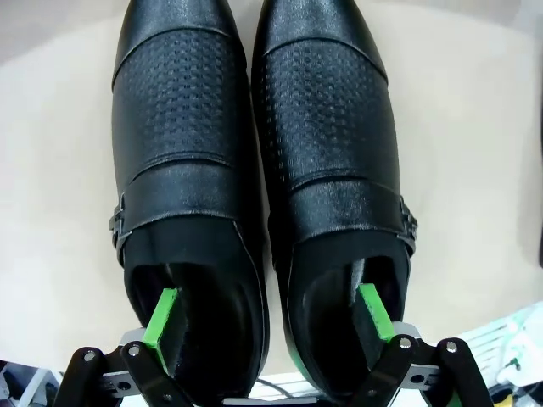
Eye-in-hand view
In terms of distance from the camera, does the spot at [340, 259] exceed the spot at [103, 202]? Reply YES or NO. -> NO
Is the spot at [30, 165] nearer to the camera than the spot at [347, 117], or the other way round? -> spot at [347, 117]
Now find how far the spot at [417, 366] is from the spot at [326, 292]. In cm, please. -> 5.1
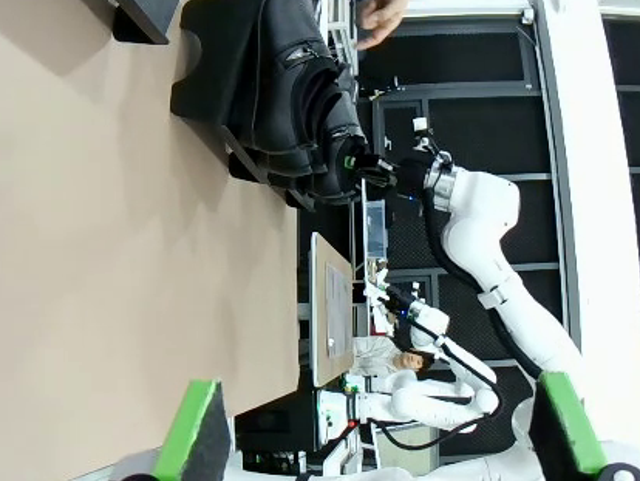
In terms of distance from the camera, does the spot at [59, 246] exceed the spot at [325, 401]? Reply YES or NO. -> NO
Is the spot at [288, 399] nearer to the camera than the spot at [622, 223], or the other way round? -> spot at [288, 399]
Now find how far the spot at [177, 232] is from the spot at [197, 302]. In cm, please. -> 10.0
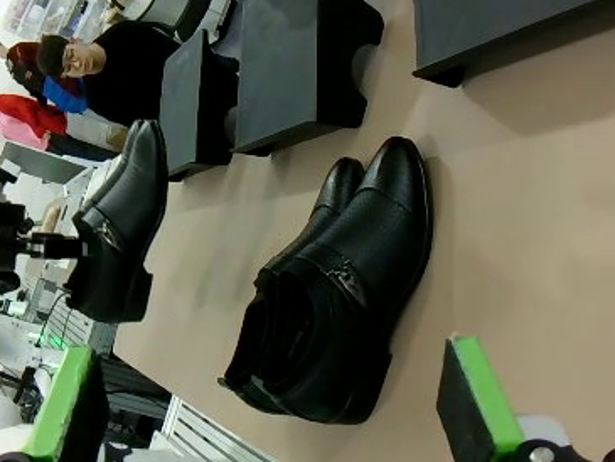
In terms of distance from the camera, does the spot at [334, 127] exceed the spot at [474, 98]? Reply YES or NO. -> YES
Is the spot at [312, 152] nearer to the camera than the spot at [46, 134], or the other way round? -> spot at [312, 152]
Now find how far the spot at [176, 248] is from the spot at [334, 127]. In cm, please. -> 49.2
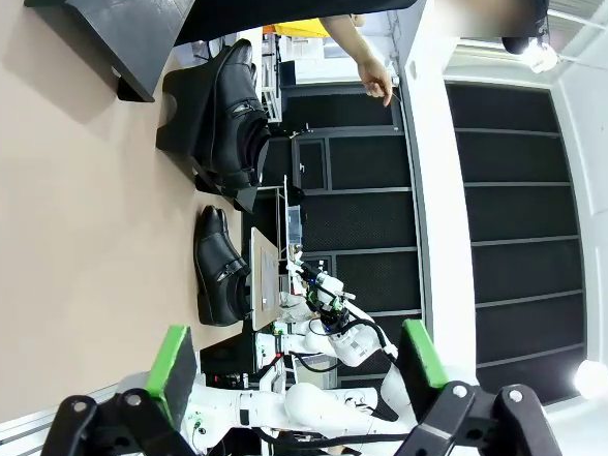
In terms of distance from the camera, does the spot at [145, 163] exceed the spot at [583, 287]? Reply YES or NO. -> NO
Is the spot at [61, 233] nearer to the camera than the spot at [548, 220], or the other way round? -> spot at [61, 233]
Now find how far the spot at [61, 233] is from the spot at [145, 163]. In cm, please. -> 24.1
